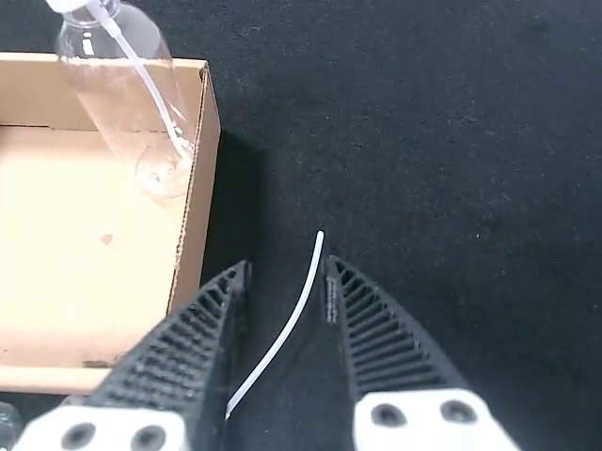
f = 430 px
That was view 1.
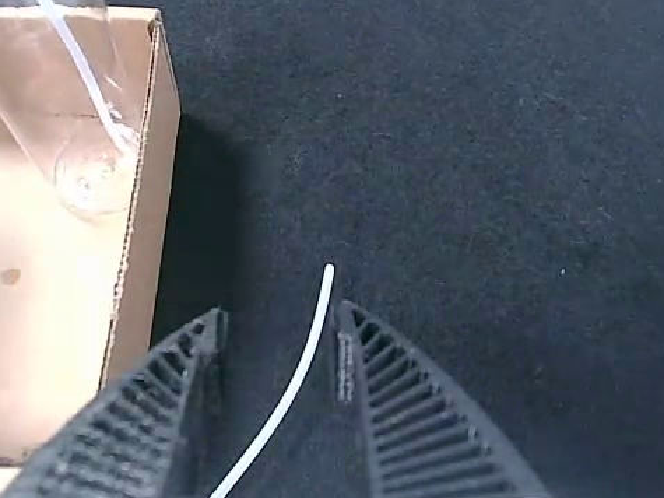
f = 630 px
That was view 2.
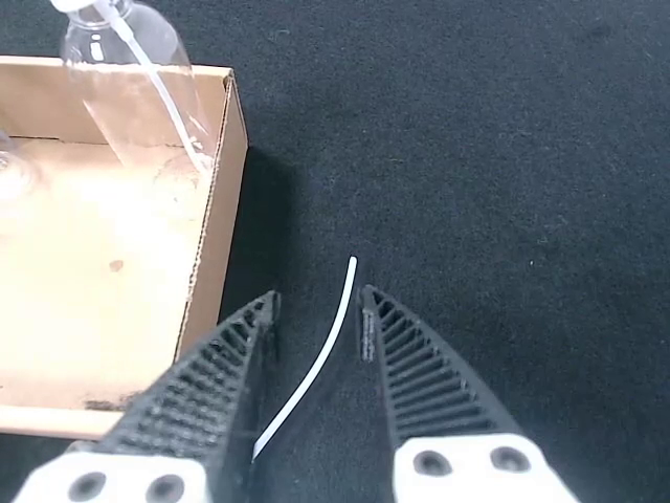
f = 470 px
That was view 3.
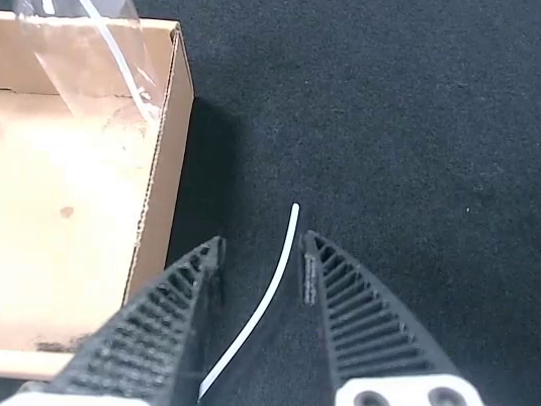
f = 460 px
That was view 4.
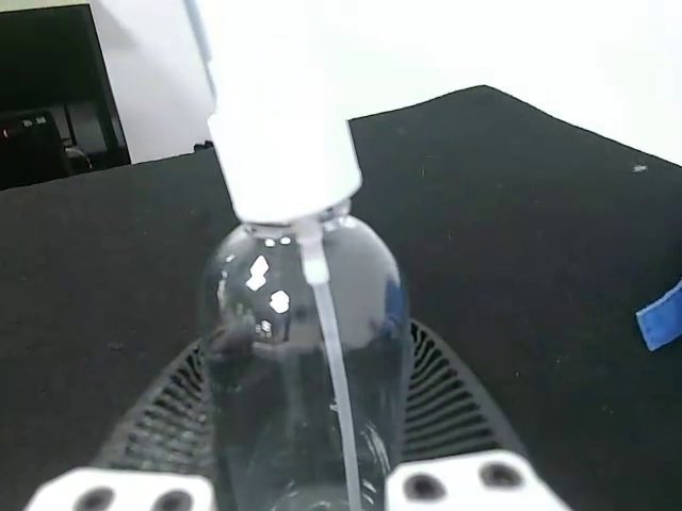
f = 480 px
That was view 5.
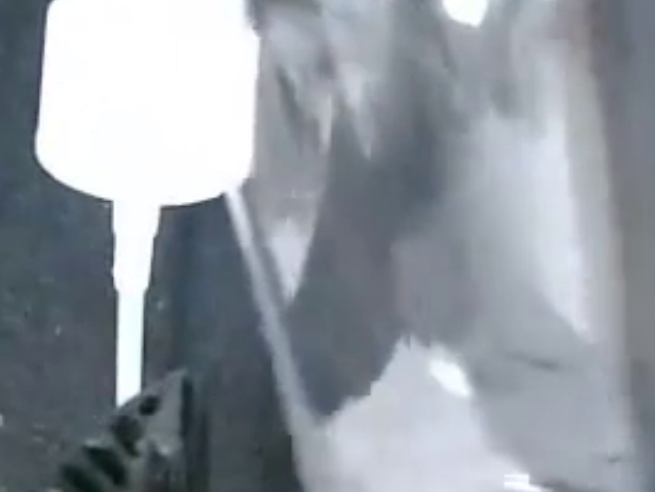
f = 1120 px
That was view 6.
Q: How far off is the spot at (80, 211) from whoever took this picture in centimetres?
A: That's 14.9 cm.
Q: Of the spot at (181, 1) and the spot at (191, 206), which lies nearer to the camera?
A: Pretty sure it's the spot at (181, 1).
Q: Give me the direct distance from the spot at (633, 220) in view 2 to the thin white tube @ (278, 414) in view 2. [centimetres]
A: About 14.1 cm.
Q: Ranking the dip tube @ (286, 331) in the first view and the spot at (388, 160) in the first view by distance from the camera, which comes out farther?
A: The spot at (388, 160) in the first view is further.
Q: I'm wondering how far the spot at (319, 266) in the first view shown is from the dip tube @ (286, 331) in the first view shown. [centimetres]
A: approx 3.6 cm
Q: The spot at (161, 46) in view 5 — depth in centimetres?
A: 122.6 cm from the camera.
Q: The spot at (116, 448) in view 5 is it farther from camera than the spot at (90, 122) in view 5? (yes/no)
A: no
